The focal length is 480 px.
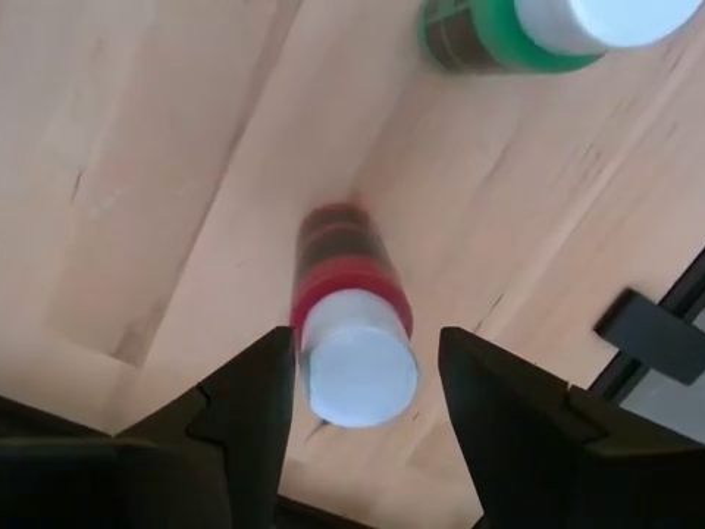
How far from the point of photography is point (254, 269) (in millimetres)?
198

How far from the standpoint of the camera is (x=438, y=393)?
0.230 meters

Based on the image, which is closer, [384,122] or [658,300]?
[384,122]

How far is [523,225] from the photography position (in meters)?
0.202

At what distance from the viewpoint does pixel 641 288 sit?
0.219 metres

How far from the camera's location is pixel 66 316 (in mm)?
198

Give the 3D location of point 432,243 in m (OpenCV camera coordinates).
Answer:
(0.033, -0.009, 0.201)

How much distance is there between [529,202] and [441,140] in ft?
0.151

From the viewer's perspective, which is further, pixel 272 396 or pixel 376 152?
pixel 376 152

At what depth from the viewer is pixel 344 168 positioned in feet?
0.612

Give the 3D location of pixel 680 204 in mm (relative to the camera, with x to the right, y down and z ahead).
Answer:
(137, -25, 206)

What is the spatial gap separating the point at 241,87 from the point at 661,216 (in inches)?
7.09

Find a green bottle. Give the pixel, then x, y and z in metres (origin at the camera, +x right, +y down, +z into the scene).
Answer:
(516, 34), at (0.035, -0.049, 0.103)

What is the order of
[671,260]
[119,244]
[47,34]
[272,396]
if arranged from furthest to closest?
1. [671,260]
2. [119,244]
3. [47,34]
4. [272,396]

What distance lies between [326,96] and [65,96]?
0.314 ft

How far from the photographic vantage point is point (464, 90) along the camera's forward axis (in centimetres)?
18.0

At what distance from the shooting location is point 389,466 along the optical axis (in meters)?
0.244

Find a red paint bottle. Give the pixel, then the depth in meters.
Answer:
(350, 279), 0.125 meters

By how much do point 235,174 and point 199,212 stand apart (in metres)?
0.022
